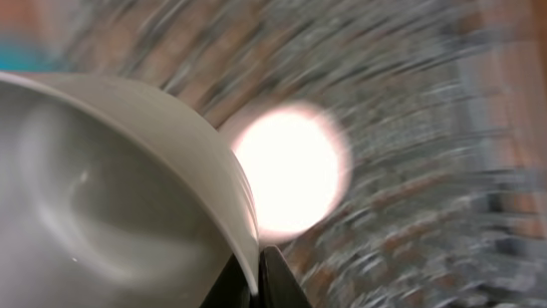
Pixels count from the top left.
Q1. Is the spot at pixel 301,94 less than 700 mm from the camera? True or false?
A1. True

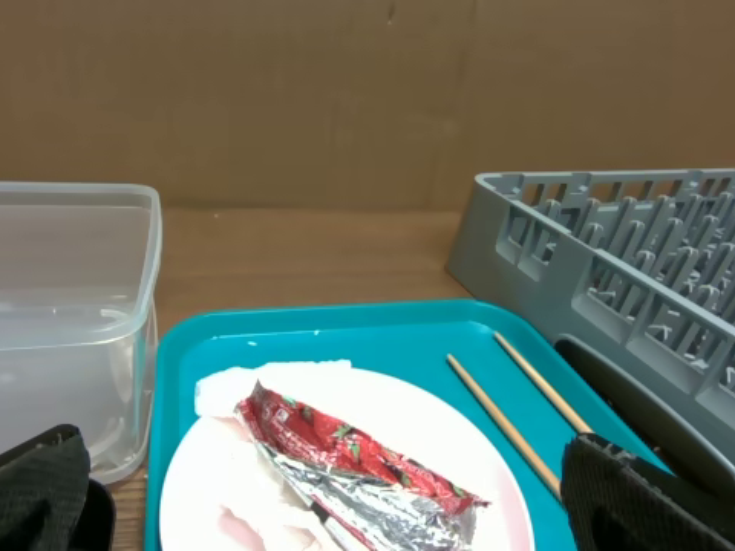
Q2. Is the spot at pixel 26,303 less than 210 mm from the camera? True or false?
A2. False

